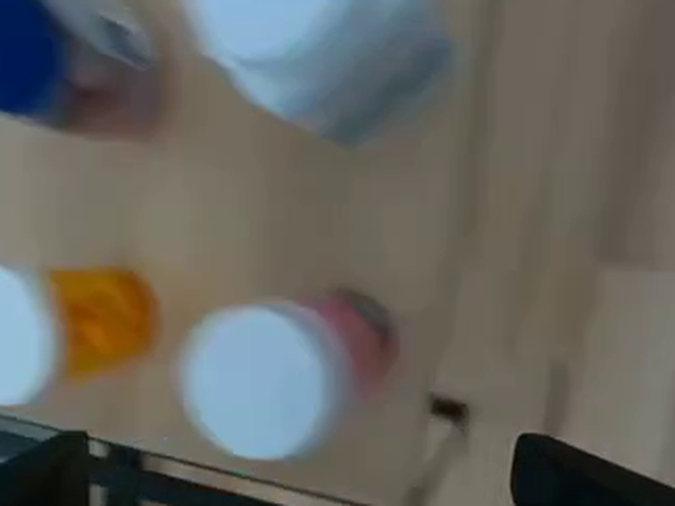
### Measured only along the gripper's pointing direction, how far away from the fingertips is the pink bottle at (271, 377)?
around 56 millimeters

